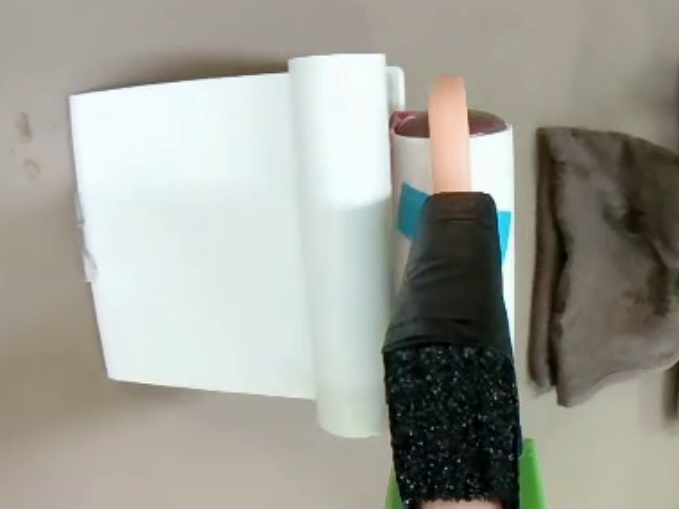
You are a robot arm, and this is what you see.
How far does the spot at (x=384, y=120) lie from the point of view of this shot in cm?
approx. 16.5 centimetres
How far does the spot at (x=332, y=375) lie from the point of view of this shot in cm?
approx. 17.9 centimetres
How far does the spot at (x=72, y=251) lie from the point of view of this shot in cm?
approx. 21.5 centimetres
How far does the spot at (x=8, y=491) lie from the point of view of this shot in cm?
approx. 21.0 centimetres
How far does the spot at (x=282, y=413) lie from the point of view of this shot in cm?
approx. 27.5 centimetres
